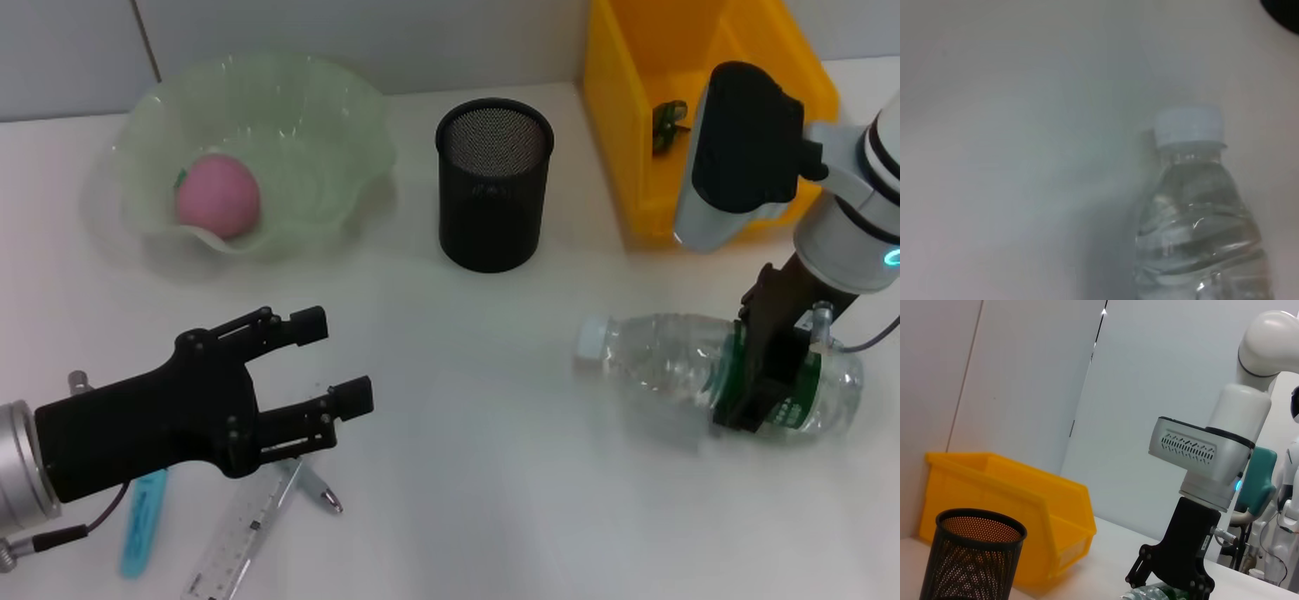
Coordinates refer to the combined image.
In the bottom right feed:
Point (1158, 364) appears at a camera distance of 85.3 cm.
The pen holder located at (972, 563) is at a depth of 32.5 cm.
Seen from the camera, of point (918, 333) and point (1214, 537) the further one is point (1214, 537).
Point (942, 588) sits 32.8 cm from the camera.
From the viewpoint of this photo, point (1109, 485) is 89.7 cm away.
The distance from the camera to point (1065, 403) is 85.1 cm.
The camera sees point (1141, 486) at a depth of 87.2 cm.
